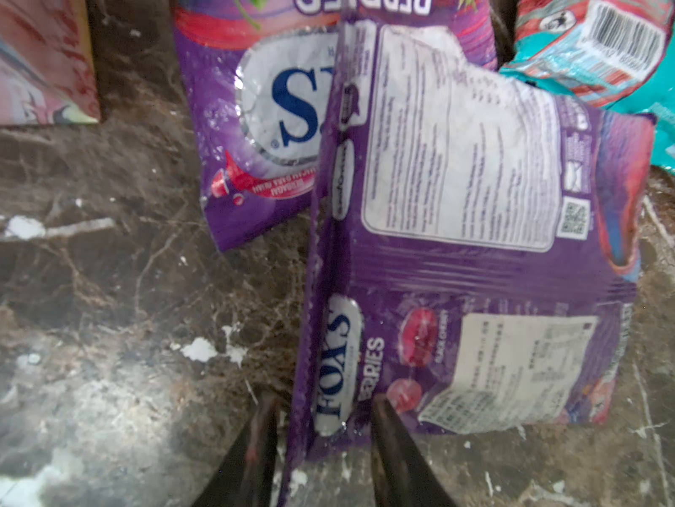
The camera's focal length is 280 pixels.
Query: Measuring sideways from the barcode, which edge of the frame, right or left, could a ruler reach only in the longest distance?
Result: Left.
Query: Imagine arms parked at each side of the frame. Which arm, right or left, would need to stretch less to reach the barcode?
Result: Right.
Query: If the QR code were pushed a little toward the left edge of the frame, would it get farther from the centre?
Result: No.
